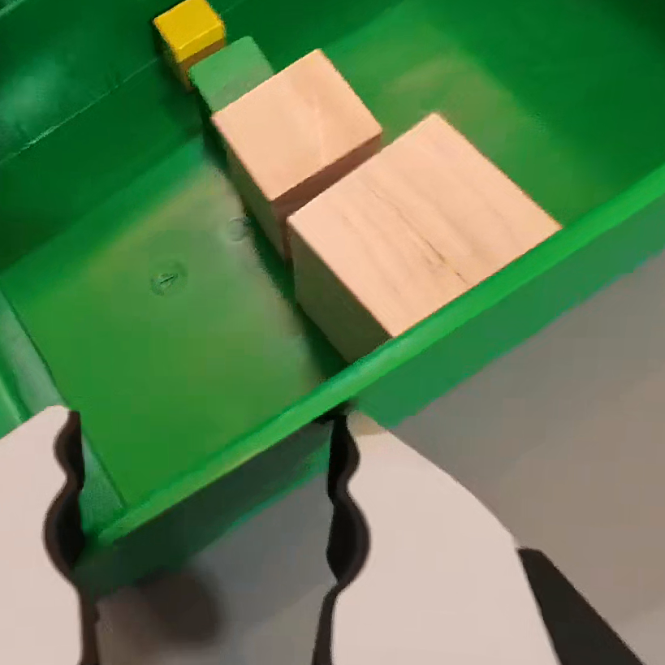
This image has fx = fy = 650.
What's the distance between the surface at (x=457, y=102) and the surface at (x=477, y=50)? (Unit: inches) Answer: 0.9
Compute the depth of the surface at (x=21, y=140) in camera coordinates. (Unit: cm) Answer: 25.7
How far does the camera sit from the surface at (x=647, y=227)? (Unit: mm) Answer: 170
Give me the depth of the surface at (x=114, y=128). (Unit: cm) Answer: 26.4
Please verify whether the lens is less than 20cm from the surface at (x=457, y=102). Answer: No
